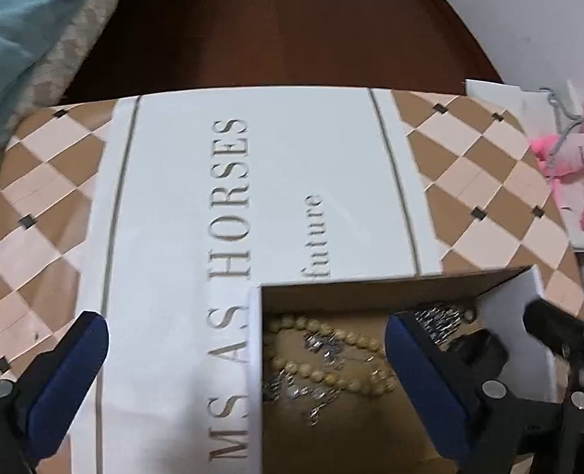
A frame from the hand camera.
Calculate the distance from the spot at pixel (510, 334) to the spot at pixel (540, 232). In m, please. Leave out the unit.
0.142
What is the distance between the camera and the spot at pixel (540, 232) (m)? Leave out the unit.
0.286
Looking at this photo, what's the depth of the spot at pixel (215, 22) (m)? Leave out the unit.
1.040
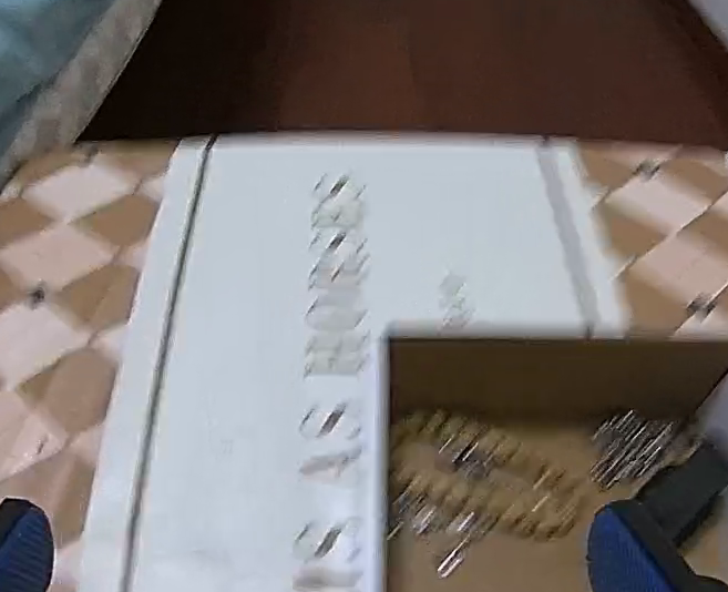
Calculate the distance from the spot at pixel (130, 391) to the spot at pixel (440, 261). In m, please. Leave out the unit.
0.184
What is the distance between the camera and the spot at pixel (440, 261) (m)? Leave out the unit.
0.384
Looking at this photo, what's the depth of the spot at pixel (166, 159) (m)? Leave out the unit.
0.433
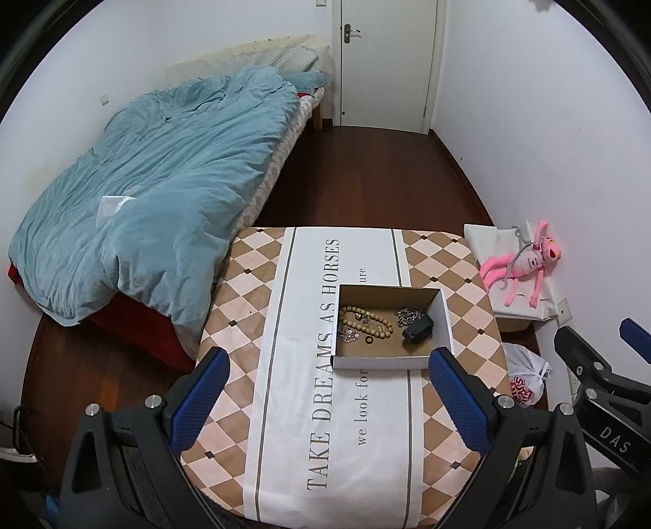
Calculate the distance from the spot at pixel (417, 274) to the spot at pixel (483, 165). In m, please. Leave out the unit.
1.217
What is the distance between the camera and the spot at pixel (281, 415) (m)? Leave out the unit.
0.336
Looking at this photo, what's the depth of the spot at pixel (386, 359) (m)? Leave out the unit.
0.327
